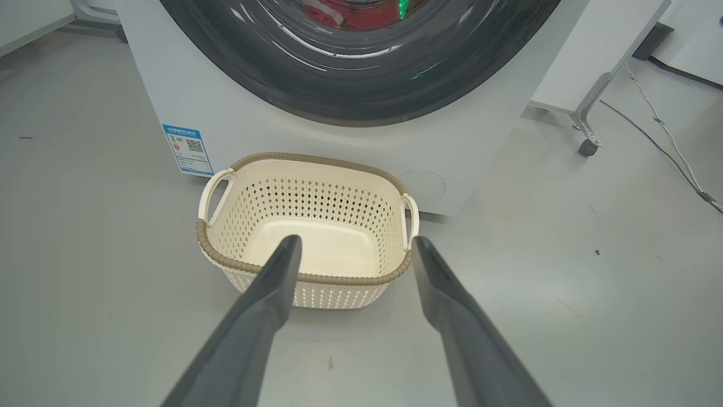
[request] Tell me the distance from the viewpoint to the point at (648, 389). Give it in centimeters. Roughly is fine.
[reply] approximately 46 centimeters
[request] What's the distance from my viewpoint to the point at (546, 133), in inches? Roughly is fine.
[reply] approximately 41 inches
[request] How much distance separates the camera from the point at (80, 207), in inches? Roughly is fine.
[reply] approximately 20 inches
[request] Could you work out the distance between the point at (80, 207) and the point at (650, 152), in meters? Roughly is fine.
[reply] approximately 1.89 meters
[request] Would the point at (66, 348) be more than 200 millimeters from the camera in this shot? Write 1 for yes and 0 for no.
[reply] 1
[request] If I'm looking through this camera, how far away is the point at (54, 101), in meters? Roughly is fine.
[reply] approximately 0.68 meters
